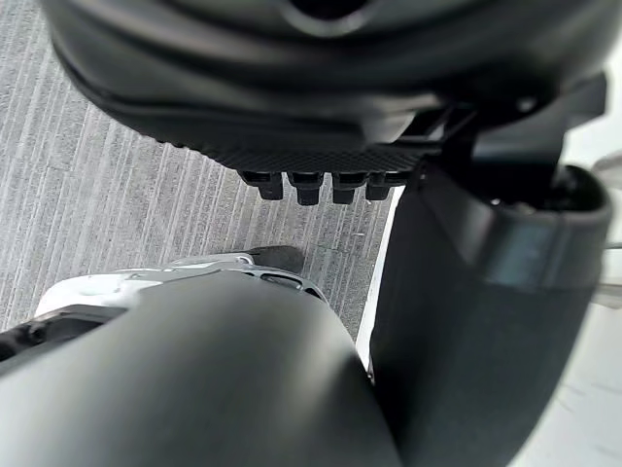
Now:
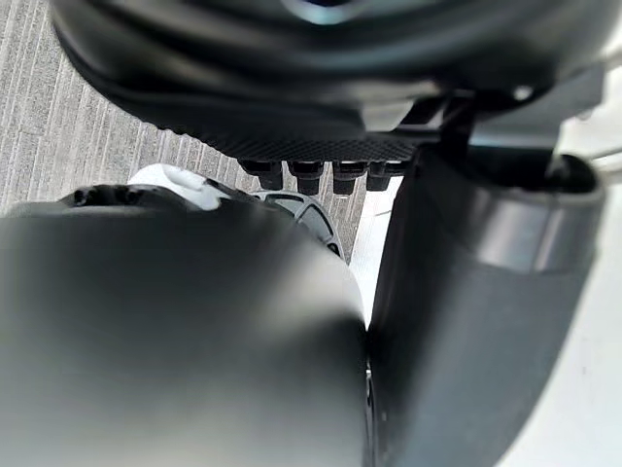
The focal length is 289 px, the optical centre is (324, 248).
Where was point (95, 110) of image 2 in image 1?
[120, 147]
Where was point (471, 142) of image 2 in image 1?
moved
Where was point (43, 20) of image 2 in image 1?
hidden
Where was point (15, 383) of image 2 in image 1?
out of view
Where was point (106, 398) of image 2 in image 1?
out of view
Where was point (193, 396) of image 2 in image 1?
out of view
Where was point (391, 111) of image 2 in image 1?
moved
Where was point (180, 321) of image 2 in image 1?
out of view
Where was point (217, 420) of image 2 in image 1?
out of view
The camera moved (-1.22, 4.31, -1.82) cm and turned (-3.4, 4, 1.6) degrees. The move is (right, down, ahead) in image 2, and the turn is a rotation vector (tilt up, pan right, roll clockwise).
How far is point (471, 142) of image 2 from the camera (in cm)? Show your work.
Match in image 1: it moved, so can't triangulate
Depth ≈ 4.0 cm
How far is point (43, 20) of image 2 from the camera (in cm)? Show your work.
Match in image 1: hidden, so can't triangulate
Depth ≈ 52.8 cm
